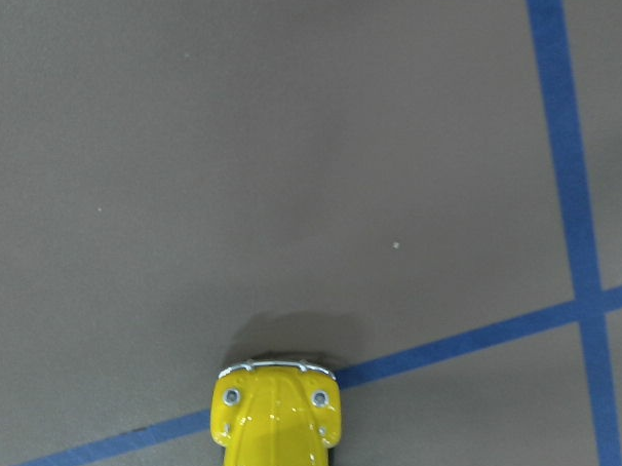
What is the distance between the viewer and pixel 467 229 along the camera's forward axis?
0.172 metres

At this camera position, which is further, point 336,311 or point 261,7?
point 336,311

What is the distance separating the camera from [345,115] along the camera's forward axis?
155 mm

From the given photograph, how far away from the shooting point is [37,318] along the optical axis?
18.0cm

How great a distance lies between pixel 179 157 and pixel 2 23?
0.063 m

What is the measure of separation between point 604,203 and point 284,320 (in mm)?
124

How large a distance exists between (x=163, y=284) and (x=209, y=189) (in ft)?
0.137

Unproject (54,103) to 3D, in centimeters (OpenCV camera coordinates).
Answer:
(-8.1, -4.1, 14.9)

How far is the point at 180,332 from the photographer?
0.605 feet

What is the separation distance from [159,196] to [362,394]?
0.382ft

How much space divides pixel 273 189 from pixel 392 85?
51mm

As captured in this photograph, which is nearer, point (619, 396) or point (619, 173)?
point (619, 173)

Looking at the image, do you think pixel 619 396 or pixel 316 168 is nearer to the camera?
pixel 316 168

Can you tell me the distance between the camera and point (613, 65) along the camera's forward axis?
0.498ft

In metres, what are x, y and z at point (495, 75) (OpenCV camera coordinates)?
(0.058, -0.050, 0.152)

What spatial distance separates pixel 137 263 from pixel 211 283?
0.091ft

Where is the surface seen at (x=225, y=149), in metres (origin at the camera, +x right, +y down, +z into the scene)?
(-0.028, -0.028, 0.157)

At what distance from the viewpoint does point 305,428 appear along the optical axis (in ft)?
0.549

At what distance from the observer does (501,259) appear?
0.177 m

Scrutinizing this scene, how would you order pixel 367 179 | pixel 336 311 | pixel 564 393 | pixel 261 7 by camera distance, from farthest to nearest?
pixel 564 393
pixel 336 311
pixel 367 179
pixel 261 7

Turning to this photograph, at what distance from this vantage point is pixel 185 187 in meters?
0.162

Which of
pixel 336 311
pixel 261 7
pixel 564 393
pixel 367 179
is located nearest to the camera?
pixel 261 7

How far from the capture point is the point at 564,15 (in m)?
0.146
